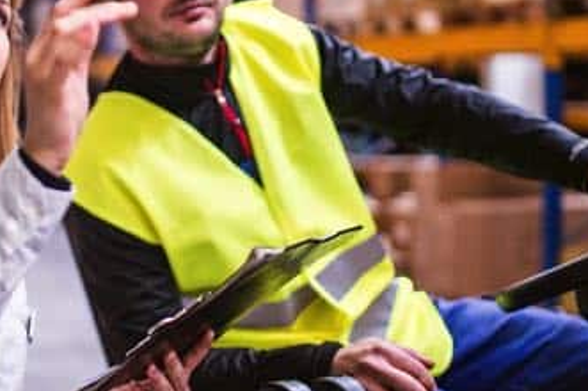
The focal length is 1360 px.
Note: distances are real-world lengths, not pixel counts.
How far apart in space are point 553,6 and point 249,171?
3407 millimetres

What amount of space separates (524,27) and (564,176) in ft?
11.2

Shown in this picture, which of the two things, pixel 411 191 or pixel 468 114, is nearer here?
pixel 468 114

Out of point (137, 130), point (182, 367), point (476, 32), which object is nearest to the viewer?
point (182, 367)

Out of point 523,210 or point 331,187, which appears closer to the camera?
point 331,187

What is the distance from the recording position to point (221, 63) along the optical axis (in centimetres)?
279

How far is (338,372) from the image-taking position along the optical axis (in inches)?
87.4

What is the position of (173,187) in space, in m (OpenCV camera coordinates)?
(-0.23, -0.01, 2.57)

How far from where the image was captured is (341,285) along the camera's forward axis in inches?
104

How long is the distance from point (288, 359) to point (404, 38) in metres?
5.18

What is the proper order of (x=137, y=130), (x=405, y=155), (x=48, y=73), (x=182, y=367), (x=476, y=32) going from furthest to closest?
(x=405, y=155), (x=476, y=32), (x=137, y=130), (x=182, y=367), (x=48, y=73)

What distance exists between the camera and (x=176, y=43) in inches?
106

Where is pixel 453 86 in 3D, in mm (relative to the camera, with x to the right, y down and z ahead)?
(353, -243, 3048)

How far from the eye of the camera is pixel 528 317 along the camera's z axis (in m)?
2.79

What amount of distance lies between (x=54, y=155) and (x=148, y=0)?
49.6 inches

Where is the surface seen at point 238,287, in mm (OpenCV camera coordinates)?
(-73, 120, 1798)

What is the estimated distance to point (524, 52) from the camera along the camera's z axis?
6200 mm

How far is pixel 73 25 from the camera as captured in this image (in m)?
1.46

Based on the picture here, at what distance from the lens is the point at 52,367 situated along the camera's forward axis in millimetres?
6278

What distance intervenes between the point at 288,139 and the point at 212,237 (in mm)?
324

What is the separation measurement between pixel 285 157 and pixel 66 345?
431 centimetres

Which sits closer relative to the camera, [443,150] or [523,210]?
[443,150]

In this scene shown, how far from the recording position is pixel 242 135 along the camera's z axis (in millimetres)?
2724
